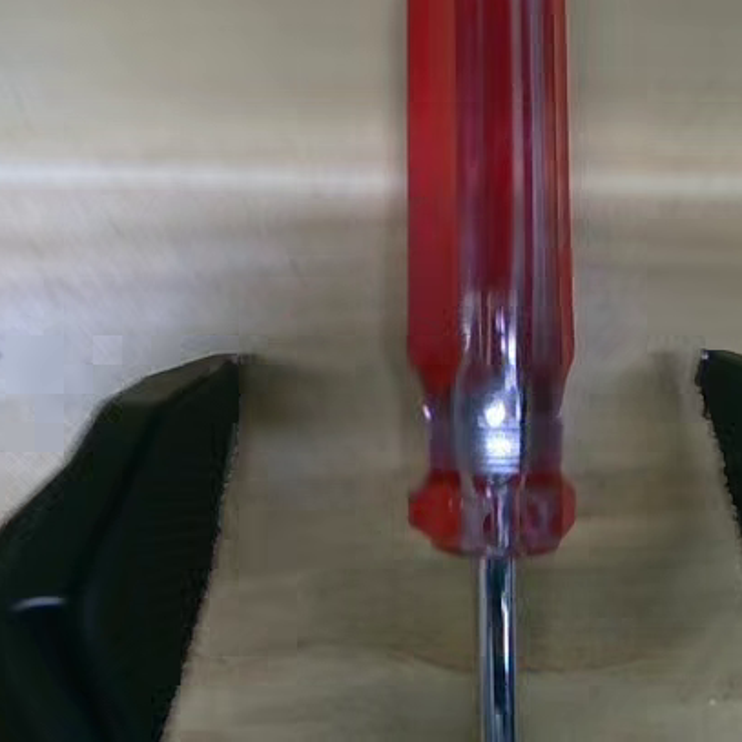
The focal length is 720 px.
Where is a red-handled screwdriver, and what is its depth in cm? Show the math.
Location: (487, 234)
Endpoints: (409, 330), (573, 329)
Size in the image = √((573 - 409)² + (330 - 329)²) = 164 px
Real size ≈ 2.2 cm
Distance from the camera = focal length · real size / size in the image = 720 · 2.2 / 164 = 9.7 cm
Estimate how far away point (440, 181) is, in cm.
9.6
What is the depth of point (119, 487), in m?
0.07
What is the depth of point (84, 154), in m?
0.10
